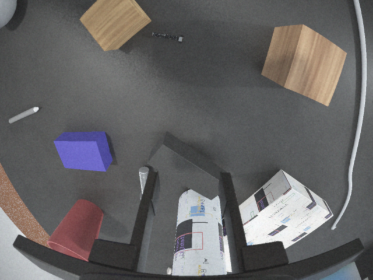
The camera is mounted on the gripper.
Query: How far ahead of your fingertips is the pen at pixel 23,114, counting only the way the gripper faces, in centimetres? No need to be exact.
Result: I'd say 9 centimetres.
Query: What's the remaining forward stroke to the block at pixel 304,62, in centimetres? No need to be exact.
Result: About 5 centimetres, forward only.
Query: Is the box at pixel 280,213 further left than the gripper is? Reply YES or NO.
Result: NO
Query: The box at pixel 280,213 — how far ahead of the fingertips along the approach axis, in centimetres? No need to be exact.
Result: I'd say 6 centimetres.
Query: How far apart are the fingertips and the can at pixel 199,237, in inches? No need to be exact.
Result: Looks like 4 inches.
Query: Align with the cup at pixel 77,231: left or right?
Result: Left, no doubt.
